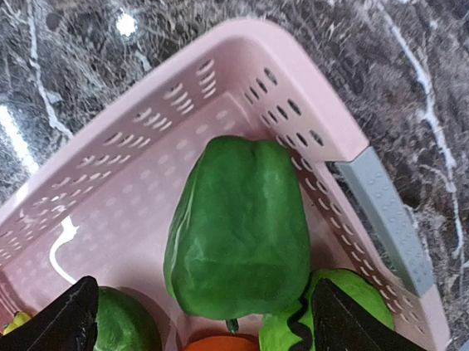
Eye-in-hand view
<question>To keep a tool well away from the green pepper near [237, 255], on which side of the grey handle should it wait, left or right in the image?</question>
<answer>right</answer>
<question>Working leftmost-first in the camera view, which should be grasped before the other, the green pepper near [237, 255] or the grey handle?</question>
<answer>the green pepper</answer>
